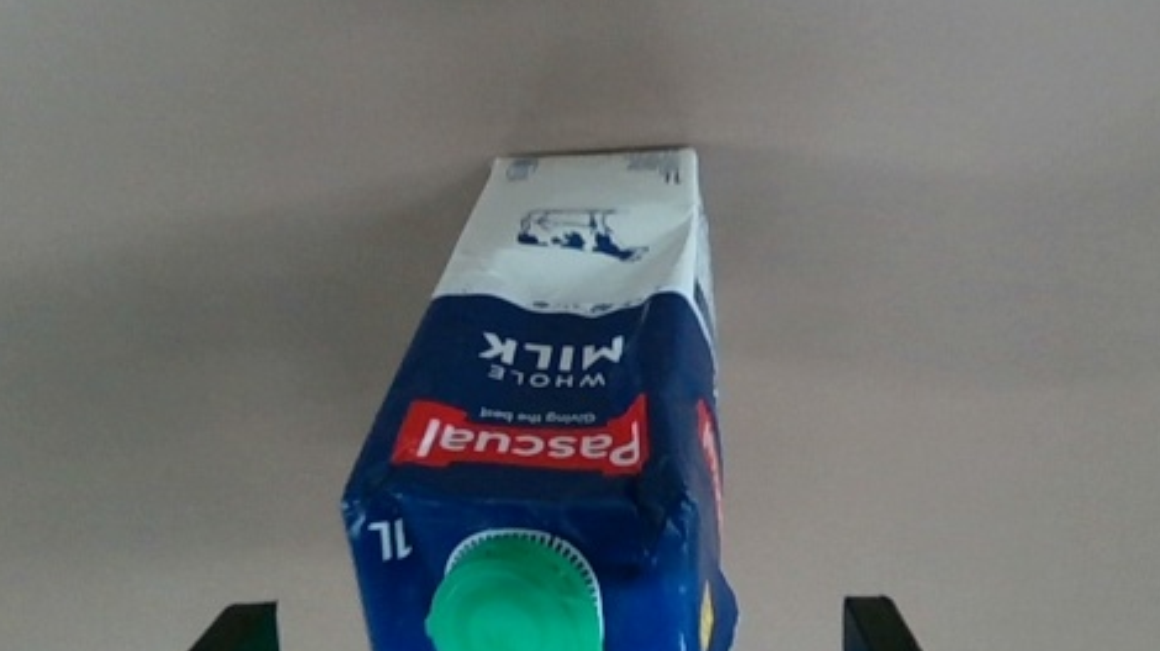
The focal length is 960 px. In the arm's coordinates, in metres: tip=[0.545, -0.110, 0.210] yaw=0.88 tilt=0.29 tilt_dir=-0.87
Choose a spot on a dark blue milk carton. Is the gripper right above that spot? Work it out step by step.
Dark blue milk carton: at (534, 496)
Going straight down, the gripper lands at: (570, 558)
Gap right in the picture ≈ -0.007 m
Gap up in the picture ≈ 0.007 m
Picture right, in the arm's axes = (cos(yaw), sin(yaw)) = (cos(0.88), sin(0.88)) = (0.637, 0.771)
Picture up, in the arm's axes = (-sin(yaw), cos(yaw)) = (-0.771, 0.637)
Move = gap right × picture right + gap up × picture up = -0.007 × (0.637, 0.771) + 0.007 × (-0.771, 0.637) = (-0.010, -0.001) m
Target = tip + move = (0.545, -0.110) + (-0.010, -0.001) = (0.535, -0.111) m
Distance to move = √((-0.010)² + (-0.001)²) = 0.010 m
Lined up (within 0.02 m)? 0.010 < 0.02, so yes
